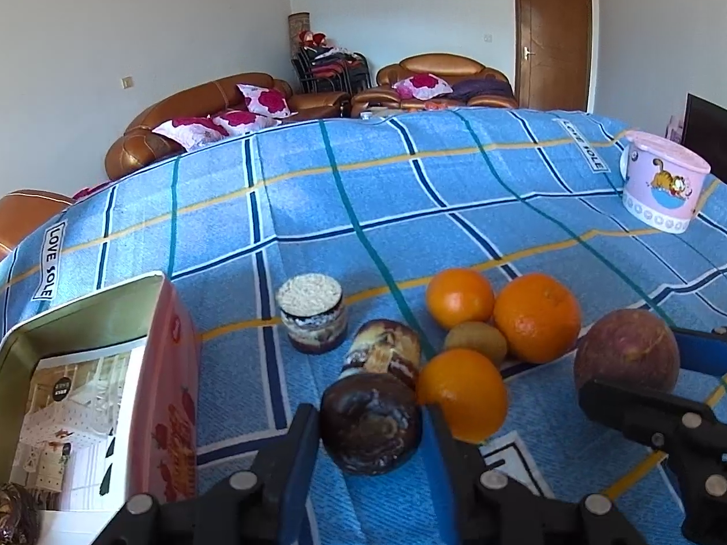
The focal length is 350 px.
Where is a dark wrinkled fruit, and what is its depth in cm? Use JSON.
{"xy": [371, 415], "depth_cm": 11.6}
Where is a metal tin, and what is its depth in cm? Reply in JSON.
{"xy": [383, 344], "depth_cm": 14.1}
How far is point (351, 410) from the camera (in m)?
0.12
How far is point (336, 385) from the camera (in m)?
0.12
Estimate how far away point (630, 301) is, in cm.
18.5
